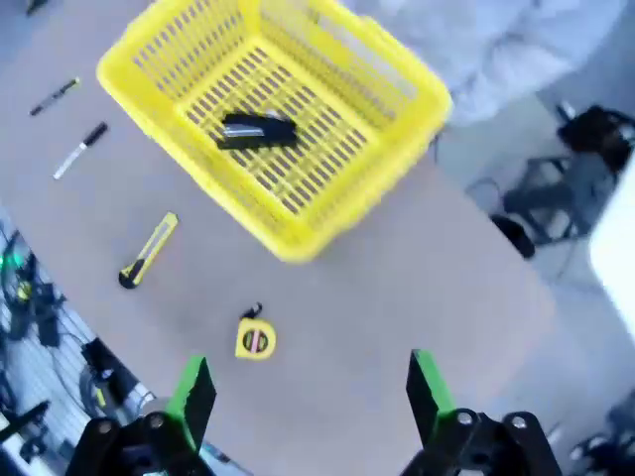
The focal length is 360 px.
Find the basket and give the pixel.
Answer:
(199, 174)

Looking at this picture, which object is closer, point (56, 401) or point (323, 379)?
point (323, 379)

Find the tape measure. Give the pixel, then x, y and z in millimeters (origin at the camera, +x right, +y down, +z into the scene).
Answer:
(255, 338), at (-84, 142, 557)

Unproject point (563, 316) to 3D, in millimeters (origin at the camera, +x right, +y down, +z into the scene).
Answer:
(1148, 306, 1333)

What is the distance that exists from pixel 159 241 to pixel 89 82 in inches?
14.98

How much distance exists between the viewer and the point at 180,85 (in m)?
0.528

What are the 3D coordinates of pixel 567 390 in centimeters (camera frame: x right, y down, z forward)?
(123.6, 67.5, 132.5)

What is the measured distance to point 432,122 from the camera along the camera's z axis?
354mm

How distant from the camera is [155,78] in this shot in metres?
0.469

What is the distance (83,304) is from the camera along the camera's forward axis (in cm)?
61.9

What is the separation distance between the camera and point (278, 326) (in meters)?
0.564

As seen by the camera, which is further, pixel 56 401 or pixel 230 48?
pixel 56 401

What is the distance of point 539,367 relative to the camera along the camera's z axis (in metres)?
1.353

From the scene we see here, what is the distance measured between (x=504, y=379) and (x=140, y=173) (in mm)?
716

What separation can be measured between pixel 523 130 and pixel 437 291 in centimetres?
120.4

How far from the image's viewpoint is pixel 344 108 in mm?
526

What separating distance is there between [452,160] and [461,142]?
0.089 m

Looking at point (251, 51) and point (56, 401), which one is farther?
point (56, 401)

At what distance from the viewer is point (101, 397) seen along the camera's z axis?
0.752 metres
